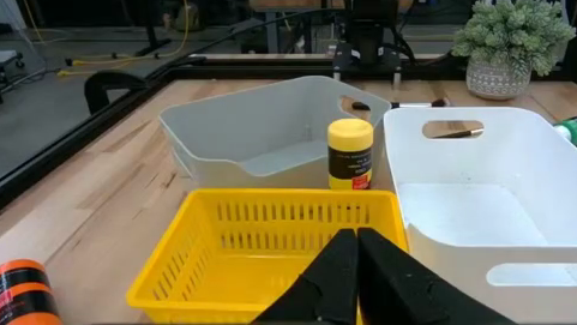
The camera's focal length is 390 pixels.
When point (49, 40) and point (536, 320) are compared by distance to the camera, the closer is point (536, 320).
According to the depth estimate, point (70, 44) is 4750 mm from the camera.
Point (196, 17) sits 4191 mm from the camera.
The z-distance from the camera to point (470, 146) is 362 mm.
